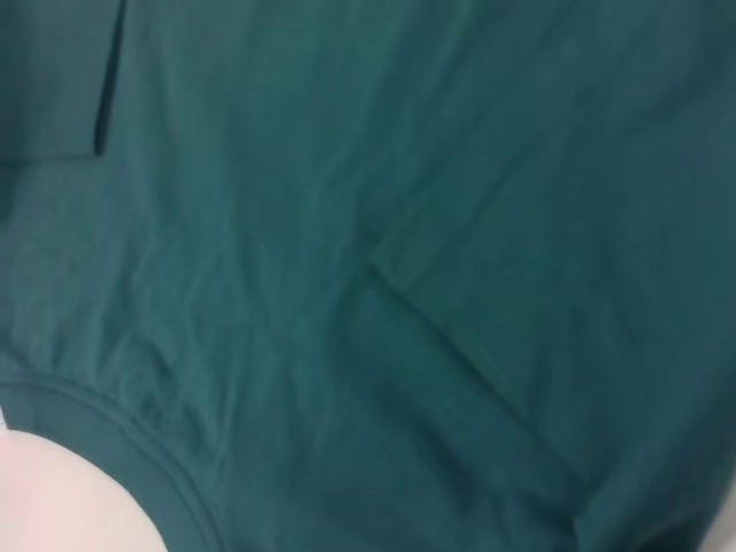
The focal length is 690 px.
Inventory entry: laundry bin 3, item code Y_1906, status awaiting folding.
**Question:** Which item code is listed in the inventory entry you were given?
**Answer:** Y_1906

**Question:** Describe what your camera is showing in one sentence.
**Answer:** A creased dark teal garment, which looks like a shirt, fills most of the view, with its curved neckline at the lower left beside a pale area.

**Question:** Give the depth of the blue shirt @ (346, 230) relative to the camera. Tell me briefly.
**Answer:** Somewhere near 25.5 centimetres.

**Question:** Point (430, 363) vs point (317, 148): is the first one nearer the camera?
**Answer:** Yes

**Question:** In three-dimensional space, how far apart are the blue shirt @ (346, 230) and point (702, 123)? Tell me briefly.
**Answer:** Just about 12.0 centimetres.

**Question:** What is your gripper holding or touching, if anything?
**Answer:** Nothing I can see; no gripper is in view.

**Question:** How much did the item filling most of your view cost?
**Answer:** I can't tell from the photo.

